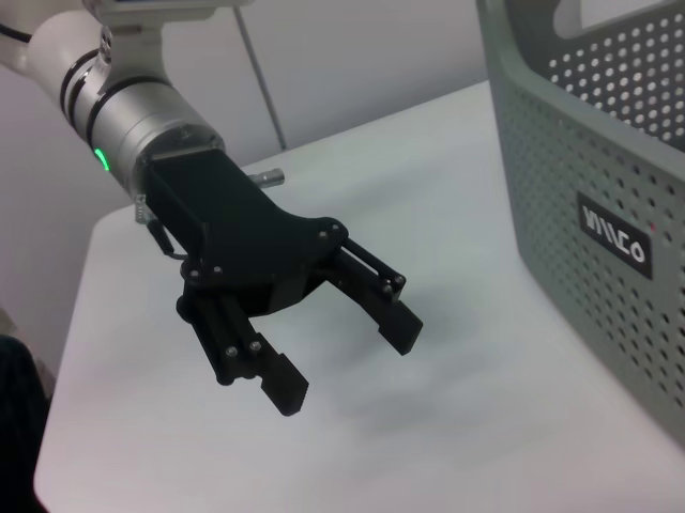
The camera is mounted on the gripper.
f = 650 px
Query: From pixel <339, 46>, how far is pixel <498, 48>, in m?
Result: 0.416
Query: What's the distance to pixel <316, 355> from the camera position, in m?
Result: 0.433
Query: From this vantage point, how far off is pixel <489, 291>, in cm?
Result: 43.7
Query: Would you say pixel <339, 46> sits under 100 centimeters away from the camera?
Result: Yes
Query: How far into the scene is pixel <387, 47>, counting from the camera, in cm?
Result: 73.0
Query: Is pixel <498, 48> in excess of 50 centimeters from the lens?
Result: No
